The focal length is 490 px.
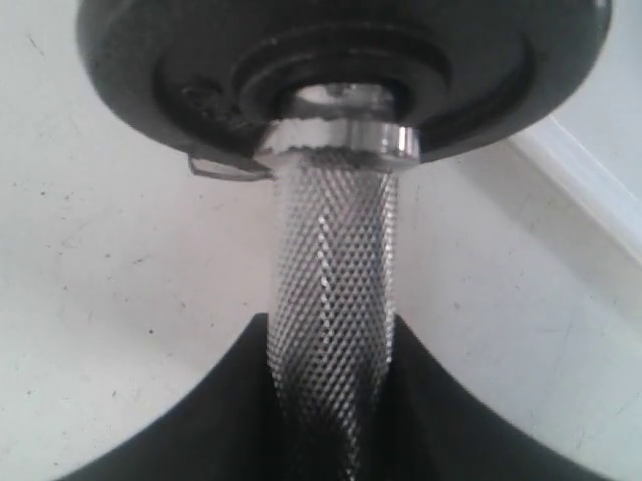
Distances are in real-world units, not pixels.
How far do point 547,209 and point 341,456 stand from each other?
107 millimetres

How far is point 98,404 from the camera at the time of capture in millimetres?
149

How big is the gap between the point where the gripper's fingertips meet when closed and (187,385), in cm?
5.5

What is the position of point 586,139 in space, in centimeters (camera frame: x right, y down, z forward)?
(8.3, -2.5, 15.6)

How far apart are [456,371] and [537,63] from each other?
3.87 inches

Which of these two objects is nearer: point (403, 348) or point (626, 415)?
point (403, 348)

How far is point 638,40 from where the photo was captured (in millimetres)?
156

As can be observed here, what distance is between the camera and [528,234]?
152 mm

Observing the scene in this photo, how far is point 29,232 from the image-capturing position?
144mm

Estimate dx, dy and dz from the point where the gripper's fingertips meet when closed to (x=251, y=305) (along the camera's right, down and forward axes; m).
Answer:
(-0.022, -0.005, 0.030)

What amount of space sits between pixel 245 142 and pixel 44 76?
0.082 m

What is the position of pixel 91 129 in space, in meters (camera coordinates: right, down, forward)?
(-0.067, -0.026, 0.146)

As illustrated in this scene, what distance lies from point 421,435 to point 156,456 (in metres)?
0.036

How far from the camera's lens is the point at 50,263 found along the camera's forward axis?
0.145 m

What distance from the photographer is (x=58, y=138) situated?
14.5 cm

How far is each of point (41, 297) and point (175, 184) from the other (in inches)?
1.98

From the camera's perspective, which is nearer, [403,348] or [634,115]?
[403,348]

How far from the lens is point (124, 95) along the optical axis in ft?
0.266

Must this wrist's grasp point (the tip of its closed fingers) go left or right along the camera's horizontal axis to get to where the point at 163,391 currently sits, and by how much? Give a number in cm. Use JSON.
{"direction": "left", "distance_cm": 4.9}

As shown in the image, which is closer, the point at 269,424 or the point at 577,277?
the point at 269,424

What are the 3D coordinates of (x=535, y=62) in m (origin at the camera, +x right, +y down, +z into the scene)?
(0.034, -0.025, 0.078)

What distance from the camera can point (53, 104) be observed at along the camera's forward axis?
0.145 m

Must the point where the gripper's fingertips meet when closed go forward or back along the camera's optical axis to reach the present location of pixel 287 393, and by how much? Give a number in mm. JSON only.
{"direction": "back", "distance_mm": 37}

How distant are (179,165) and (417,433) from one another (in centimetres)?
10.5

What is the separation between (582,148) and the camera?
156 mm
